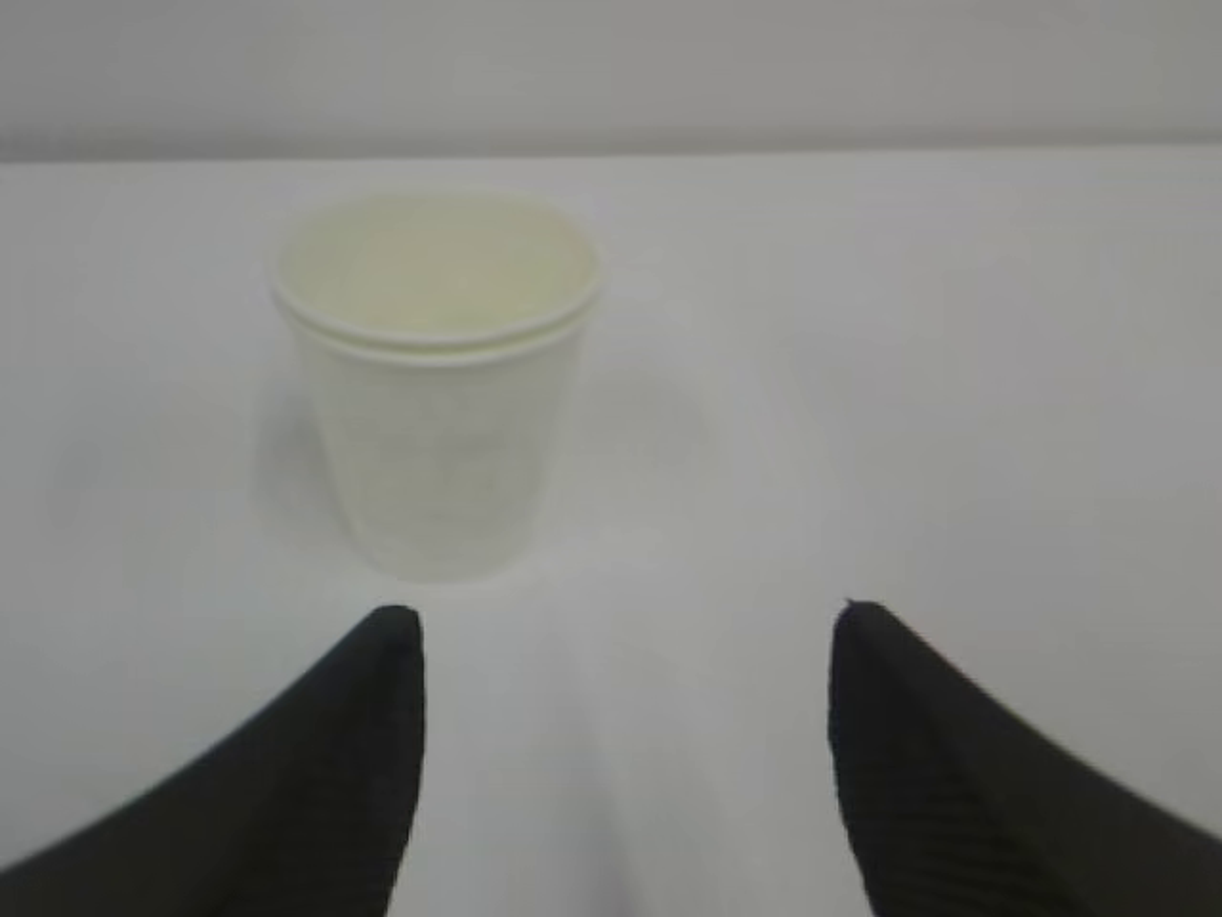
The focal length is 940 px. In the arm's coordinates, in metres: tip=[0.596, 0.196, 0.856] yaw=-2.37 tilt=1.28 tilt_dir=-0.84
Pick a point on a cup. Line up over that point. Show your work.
Cup: pixel (434, 310)
Spot straight below the gripper: below the picture
Offset right in the picture ≈ -0.046 m
Offset up in the picture ≈ 0.140 m
Picture right, in the arm's axes = (cos(yaw), sin(yaw)) = (cos(-2.37), sin(-2.37)) = (-0.717, -0.697)
Picture up, in the arm's axes = (-sin(yaw), cos(yaw)) = (0.697, -0.717)
Move = offset right * picture right + offset up * picture up = -0.046 * (-0.717, -0.697) + 0.140 * (0.697, -0.717) = (0.131, -0.068) m
Target = tip + move = (0.596, 0.196) + (0.131, -0.068) = (0.727, 0.128) m
Distance to move = sqrt(0.131^2 + (-0.068)^2) = 0.148 m
Lined up before moving (within 0.02 m)? 0.148 >= 0.02, so no
